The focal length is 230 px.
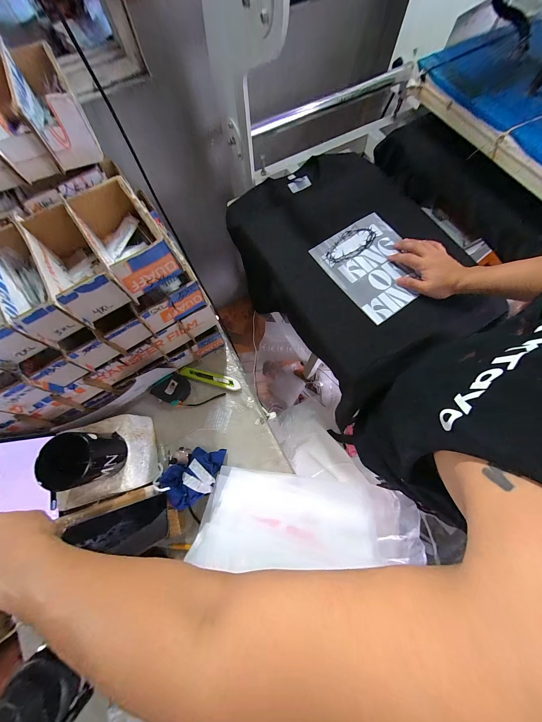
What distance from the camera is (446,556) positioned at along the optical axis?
1.111m

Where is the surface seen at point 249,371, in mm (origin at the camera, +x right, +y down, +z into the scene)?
(-134, 67, 1476)

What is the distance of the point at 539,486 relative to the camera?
0.131 meters

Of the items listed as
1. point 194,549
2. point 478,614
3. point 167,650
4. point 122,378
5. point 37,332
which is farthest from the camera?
point 122,378

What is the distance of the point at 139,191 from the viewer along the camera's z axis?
2.284 ft

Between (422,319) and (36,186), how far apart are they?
2.399ft

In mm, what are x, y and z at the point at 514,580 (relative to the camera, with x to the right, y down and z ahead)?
(112, 101, 108)

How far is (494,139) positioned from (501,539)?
81.2 centimetres

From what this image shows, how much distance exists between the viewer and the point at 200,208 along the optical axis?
103.5 cm

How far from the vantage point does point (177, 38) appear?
0.546 metres

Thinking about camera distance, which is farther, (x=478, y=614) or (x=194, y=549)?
(x=194, y=549)

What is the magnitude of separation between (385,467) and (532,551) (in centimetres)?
35.5

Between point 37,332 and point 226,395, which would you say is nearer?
point 37,332

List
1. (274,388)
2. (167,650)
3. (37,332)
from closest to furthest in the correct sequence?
(167,650) < (37,332) < (274,388)

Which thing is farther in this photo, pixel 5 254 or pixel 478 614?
pixel 5 254

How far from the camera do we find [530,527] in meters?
0.119

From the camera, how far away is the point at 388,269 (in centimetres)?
54.6

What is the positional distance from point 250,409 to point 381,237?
1.730 ft

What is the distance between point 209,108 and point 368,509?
48.17 inches

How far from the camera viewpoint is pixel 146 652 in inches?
6.52

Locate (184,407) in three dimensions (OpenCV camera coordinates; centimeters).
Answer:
(-21.8, 11.7, 58.8)

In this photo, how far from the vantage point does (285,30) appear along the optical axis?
354mm

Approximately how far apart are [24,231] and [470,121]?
0.944m
